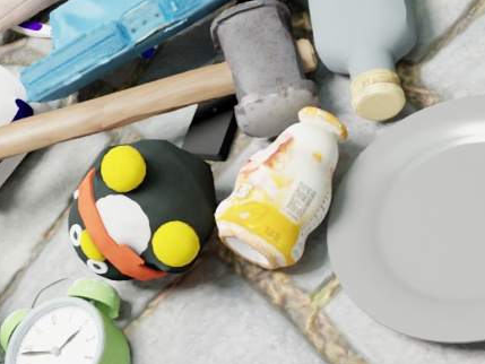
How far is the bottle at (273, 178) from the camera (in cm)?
69.5
